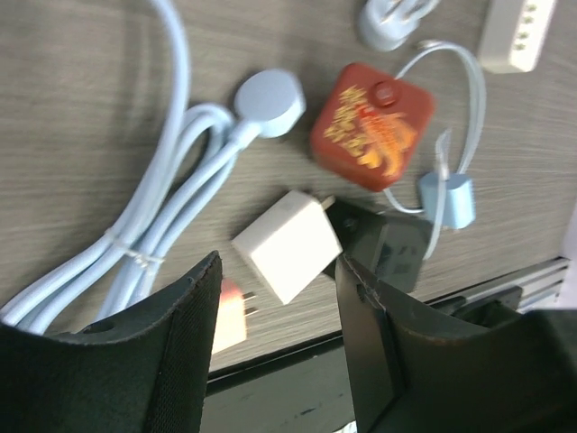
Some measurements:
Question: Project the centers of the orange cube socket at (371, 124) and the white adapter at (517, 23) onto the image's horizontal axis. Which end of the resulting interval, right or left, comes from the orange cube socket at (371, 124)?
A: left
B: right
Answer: A

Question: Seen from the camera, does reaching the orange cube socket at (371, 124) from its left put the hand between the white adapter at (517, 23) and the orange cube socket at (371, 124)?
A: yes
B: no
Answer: B

